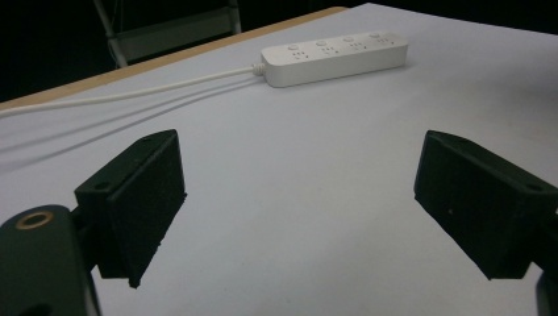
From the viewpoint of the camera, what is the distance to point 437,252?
0.189m

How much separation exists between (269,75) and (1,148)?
0.308 m

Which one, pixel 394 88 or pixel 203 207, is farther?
pixel 394 88

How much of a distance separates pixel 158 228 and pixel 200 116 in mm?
265

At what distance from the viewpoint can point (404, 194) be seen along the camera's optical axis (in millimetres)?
229

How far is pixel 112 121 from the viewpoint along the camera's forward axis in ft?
1.094

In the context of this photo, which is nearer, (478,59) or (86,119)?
(86,119)

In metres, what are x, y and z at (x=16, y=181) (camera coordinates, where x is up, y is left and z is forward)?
(-0.021, 0.245, 0.264)

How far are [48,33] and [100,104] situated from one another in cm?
148.8

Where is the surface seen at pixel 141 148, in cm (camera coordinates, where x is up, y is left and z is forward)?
(0.3, 4.2, 8.7)

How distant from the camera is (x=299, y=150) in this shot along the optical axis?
0.278 metres

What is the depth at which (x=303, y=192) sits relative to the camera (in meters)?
0.236

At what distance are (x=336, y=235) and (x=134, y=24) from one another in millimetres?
1887

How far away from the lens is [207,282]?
18.2cm

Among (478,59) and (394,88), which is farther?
(478,59)

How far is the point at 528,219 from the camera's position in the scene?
0.213 feet

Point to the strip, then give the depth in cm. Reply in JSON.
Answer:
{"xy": [336, 55], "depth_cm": 37.0}

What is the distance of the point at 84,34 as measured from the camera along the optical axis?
1.488m
